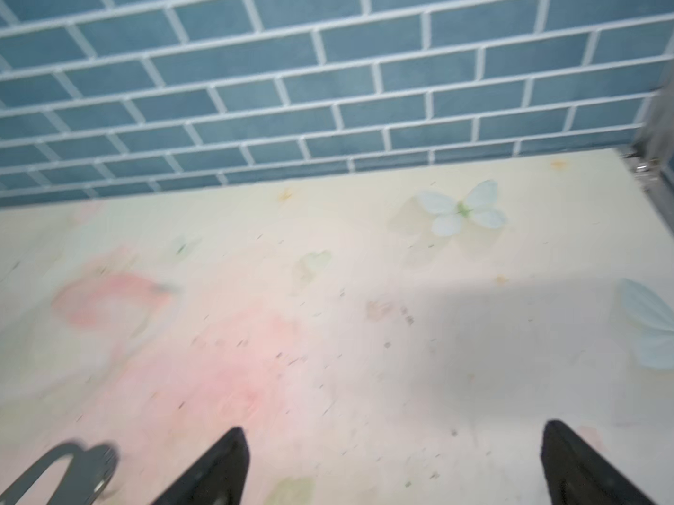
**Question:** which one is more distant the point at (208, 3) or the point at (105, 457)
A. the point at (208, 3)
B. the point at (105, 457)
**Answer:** A.

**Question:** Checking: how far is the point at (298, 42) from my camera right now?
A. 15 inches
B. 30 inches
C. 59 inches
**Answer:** A.

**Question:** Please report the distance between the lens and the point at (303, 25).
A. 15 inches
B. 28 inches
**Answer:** A.

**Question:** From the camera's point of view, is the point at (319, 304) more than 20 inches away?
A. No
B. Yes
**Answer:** A.

